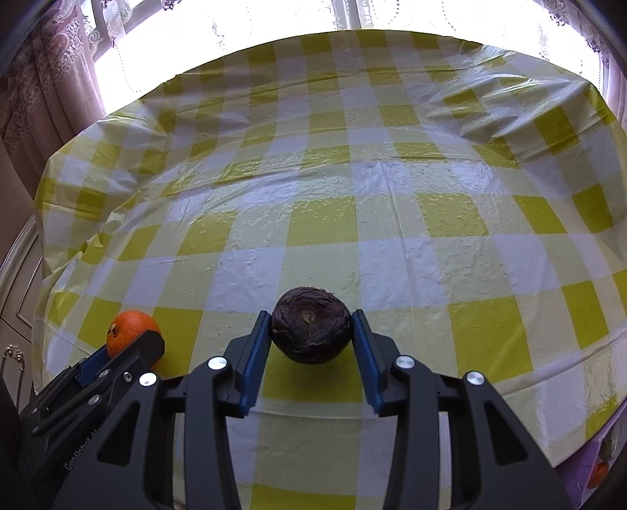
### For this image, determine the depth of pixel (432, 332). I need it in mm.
125 millimeters.

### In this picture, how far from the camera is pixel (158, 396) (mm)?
57 millimeters.

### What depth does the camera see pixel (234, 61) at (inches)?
14.2 inches.

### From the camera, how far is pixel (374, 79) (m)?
0.331 meters.

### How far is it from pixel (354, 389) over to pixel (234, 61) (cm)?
57.2 centimeters.

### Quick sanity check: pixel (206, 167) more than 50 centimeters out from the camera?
No.

